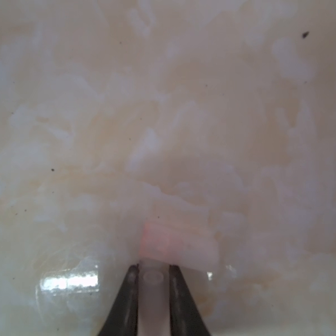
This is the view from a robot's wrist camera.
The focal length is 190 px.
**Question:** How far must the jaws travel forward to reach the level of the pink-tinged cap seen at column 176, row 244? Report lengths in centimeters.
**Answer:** 0.9 cm

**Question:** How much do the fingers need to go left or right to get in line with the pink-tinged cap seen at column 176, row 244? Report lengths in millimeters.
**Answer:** 13 mm to the right

